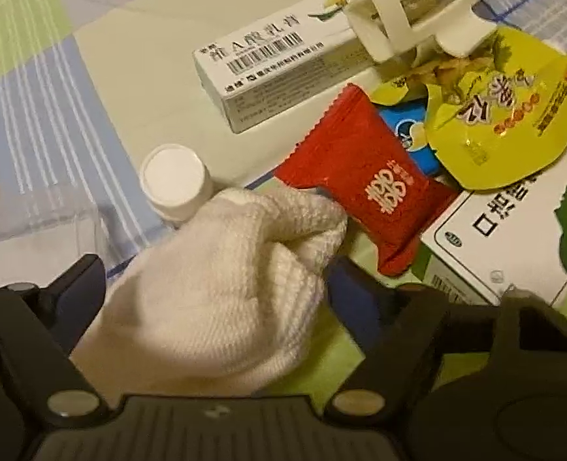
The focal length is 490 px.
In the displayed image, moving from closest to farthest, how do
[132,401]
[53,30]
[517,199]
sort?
[132,401], [517,199], [53,30]

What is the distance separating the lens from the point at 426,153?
0.200 m

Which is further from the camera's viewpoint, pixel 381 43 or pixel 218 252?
pixel 381 43

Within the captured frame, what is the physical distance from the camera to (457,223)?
165mm

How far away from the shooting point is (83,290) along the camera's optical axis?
12.0 centimetres

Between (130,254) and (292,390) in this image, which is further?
(130,254)

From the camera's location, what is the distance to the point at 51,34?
285 mm

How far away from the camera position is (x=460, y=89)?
19.1 centimetres

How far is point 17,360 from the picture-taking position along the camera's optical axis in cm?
6.8

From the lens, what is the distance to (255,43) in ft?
0.721

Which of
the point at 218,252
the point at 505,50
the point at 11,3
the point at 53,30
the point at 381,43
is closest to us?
the point at 218,252

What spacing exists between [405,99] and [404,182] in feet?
0.172

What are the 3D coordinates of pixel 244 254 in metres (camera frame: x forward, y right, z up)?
(0.133, -0.010, -0.006)

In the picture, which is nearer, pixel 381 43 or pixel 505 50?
pixel 505 50

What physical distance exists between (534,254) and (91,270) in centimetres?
14.3

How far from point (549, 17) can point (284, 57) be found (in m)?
0.173

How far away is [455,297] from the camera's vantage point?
0.168 metres

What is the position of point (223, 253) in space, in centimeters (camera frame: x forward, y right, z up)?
(13.2, -1.6, -0.6)

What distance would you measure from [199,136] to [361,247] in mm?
96

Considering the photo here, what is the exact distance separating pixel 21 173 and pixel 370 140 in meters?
0.182

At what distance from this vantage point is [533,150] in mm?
168

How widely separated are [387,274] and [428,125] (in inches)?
2.48

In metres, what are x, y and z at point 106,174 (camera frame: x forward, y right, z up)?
(0.228, -0.087, 0.026)
